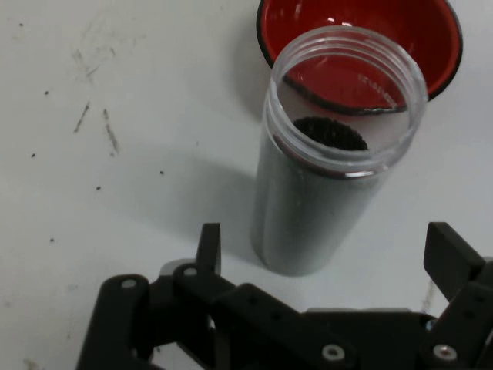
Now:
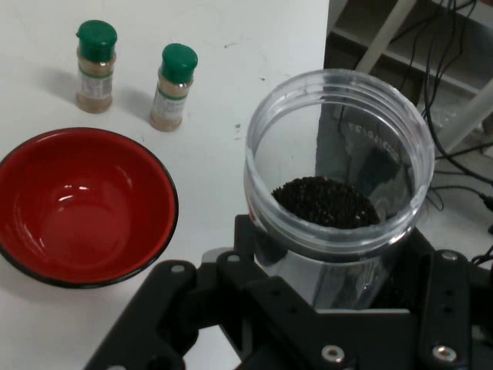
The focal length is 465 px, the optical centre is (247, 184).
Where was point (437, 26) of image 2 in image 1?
out of view
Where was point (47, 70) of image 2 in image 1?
out of view
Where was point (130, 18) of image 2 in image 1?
out of view
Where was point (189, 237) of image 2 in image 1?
[459, 87]
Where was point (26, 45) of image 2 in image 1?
out of view
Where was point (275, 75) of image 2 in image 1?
out of view
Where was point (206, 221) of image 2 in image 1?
[479, 70]
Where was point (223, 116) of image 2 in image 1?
out of view
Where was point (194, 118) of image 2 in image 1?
out of view
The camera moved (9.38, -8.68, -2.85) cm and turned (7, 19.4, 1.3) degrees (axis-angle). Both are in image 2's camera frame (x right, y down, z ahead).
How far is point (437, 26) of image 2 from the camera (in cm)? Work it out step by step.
In image 1: out of view, so can't triangulate
Estimated depth ≈ 130.4 cm
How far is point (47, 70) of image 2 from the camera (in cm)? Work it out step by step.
In image 1: out of view, so can't triangulate
Estimated depth ≈ 52.7 cm
